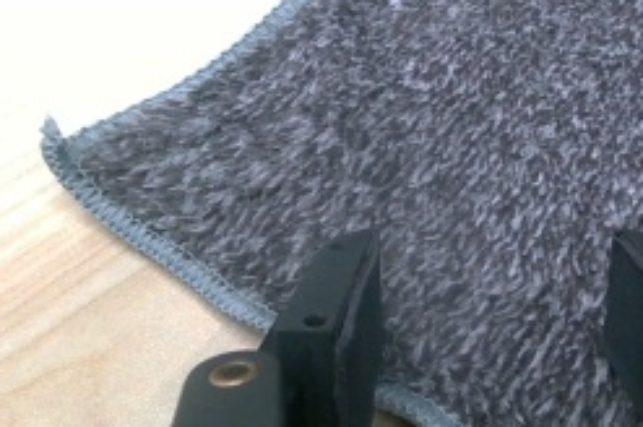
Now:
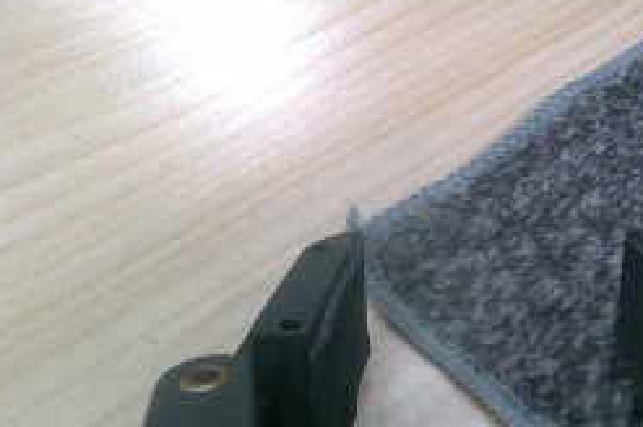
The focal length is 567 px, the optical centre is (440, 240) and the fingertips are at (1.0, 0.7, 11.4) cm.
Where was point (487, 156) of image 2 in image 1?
[215, 64]
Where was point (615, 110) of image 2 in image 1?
[350, 11]
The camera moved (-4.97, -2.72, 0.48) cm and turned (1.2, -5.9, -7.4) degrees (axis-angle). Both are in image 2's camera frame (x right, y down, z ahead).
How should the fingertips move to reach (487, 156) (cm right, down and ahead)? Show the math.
In image 1: (215, 64)
Lens distortion: small
With the camera's turn undone = (215, 64) rotated by (-1.2, 5.9, 7.4) degrees = (304, 60)
Parallax in x = 304 - 487 = -183 px
Pixels from centre = 304 - 440 = -136 px
Depth = (focal length * move right - pixels from centre * move ahead) / parallax = (567 * (-4.97) - (-136) * 0.48) / (-183) = (-2817.99 - (-65.28)) / (-183) = -2752.71 / (-183) = 15.0 cm
Right of the camera = (x - centre x) * depth / focal length = (487 - 440) * 15.0 / 567 = 1.2 cm
Down from the camera = (y - centre y) * depth / focal length = (156 - 240) * 15.0 / 567 = -2.2 cm
Offset = (right, down, depth) - fingertips = (1.2, -2.2, 15.0) - (1.0, 0.7, 11.4) = (0.2, -2.9, 3.6) cm
Between the fingers? no
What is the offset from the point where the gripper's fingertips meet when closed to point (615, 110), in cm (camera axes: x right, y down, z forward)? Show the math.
In image 1: (350, 11)
Lens distortion: small
With the camera's turn undone = (350, 11) rotated by (-1.2, 5.9, 7.4) degrees = (438, 21)
Parallax in x = 438 - 615 = -177 px
Pixels from centre = 438 - 440 = -2 px
Depth = (focal length * move right - pixels from centre * move ahead) / parallax = (567 * (-4.97) - (-2) * 0.48) / (-177) = (-2817.99 - (-0.96)) / (-177) = -2817.03 / (-177) = 15.9 cm
Right of the camera = (x - centre x) * depth / focal length = (615 - 440) * 15.9 / 567 = 4.9 cm
Down from the camera = (y - centre y) * depth / focal length = (110 - 240) * 15.9 / 567 = -3.6 cm
Offset = (right, down, depth) - fingertips = (4.9, -3.6, 15.9) - (1.0, 0.7, 11.4) = (3.9, -4.3, 4.5) cm
Between the fingers? no
